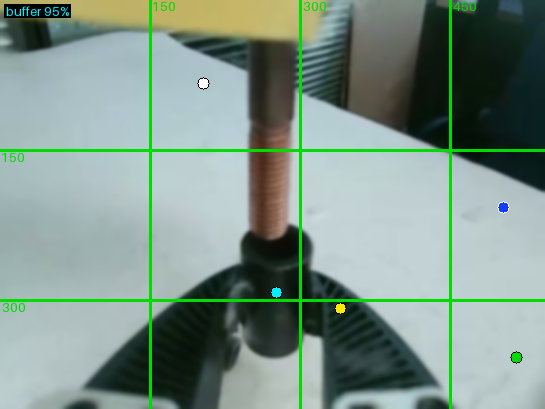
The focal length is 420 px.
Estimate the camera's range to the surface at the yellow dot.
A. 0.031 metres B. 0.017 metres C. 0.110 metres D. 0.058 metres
C.
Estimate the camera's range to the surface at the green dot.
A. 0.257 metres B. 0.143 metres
A.
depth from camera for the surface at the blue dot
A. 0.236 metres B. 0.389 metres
B.
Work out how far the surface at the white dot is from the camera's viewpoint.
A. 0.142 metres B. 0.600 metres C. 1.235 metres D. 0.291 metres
B.
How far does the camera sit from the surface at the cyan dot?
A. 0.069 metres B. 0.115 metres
B.
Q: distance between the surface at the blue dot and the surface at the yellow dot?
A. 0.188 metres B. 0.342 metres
B.
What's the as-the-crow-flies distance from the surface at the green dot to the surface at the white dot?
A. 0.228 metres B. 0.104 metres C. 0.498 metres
C.
